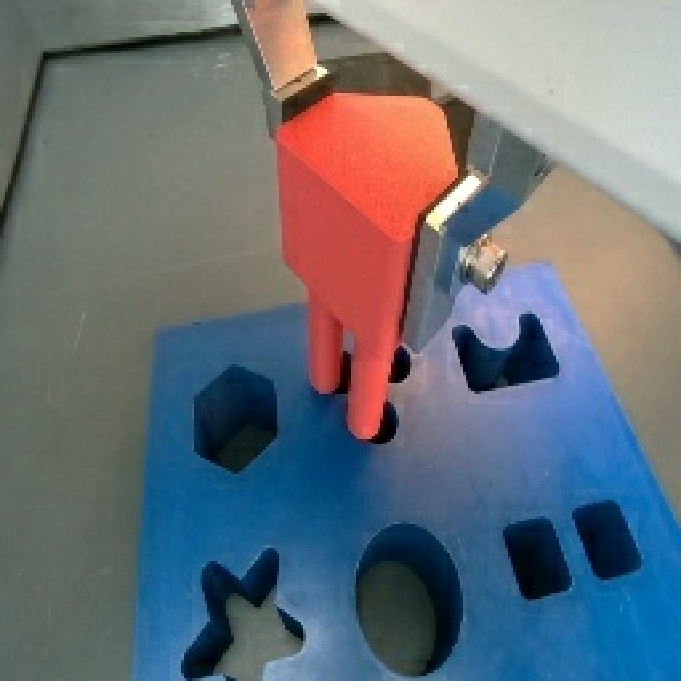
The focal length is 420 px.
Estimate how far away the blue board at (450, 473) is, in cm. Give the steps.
Actual span ≈ 23.0 cm
Opposite edges: (147, 473), (650, 473)
Span in pixels = 650 - 147 = 503 px
Distance from the camera = focal length × actual span / span in pixels = 420 × 23.0 / 503 = 19.2 cm
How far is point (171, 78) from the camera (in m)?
0.418
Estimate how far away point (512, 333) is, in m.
0.223
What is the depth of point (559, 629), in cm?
16.1
